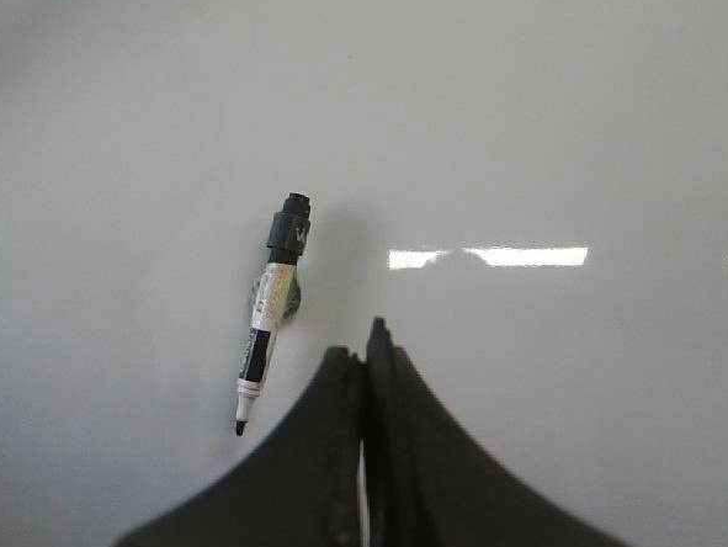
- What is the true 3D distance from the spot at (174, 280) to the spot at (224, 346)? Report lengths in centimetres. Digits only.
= 5.0
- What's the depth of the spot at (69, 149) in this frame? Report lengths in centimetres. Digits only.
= 36.9
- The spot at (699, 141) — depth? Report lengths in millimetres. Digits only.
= 380
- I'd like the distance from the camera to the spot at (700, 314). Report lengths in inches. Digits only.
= 14.6
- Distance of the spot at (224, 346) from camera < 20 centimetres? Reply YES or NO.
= NO.
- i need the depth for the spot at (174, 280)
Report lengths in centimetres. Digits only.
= 36.6
